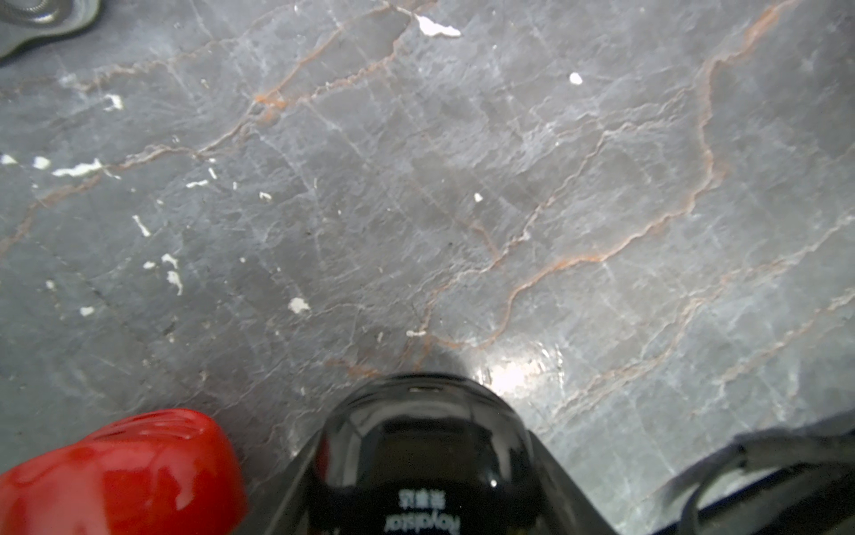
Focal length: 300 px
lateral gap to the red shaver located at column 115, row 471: left by 70 millimetres
